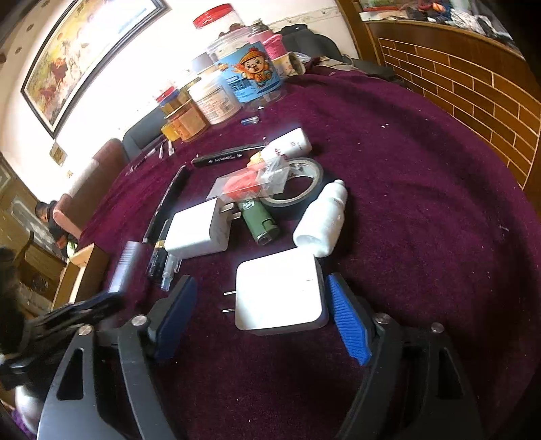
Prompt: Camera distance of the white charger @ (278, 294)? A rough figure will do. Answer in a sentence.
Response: I'd say 0.11 m.

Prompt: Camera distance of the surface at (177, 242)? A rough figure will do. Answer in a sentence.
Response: I'd say 0.18 m.

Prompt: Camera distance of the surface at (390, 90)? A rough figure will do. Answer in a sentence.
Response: I'd say 0.18 m.

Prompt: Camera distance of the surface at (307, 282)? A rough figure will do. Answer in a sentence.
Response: I'd say 0.10 m.

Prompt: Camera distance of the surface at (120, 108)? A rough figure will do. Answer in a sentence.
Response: I'd say 1.35 m.

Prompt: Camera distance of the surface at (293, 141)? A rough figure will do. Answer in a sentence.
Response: I'd say 0.19 m.

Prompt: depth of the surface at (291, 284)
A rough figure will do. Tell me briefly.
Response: Roughly 0.11 m from the viewpoint.

